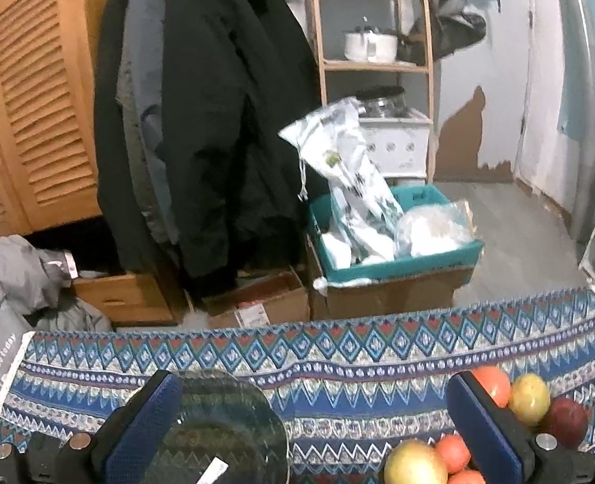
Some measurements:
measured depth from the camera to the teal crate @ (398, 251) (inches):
25.7
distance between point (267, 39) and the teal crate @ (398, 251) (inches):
21.0
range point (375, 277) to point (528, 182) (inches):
65.5
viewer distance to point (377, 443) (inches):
11.9
